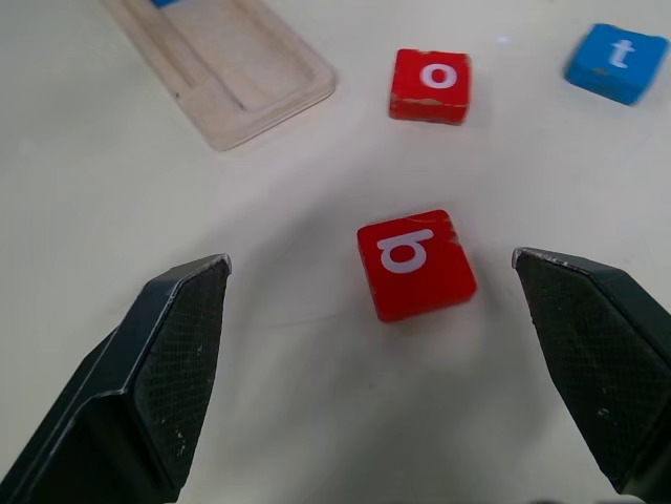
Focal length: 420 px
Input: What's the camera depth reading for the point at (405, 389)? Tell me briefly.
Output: Approximately 11.1 centimeters.
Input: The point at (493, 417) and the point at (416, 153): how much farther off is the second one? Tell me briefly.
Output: About 4.3 centimeters further away.
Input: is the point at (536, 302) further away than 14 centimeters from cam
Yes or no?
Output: No.
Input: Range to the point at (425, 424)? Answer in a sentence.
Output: The point at (425, 424) sits about 10.7 centimeters away.
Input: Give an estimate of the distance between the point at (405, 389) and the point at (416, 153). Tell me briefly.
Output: About 8.2 centimeters, straight-line.
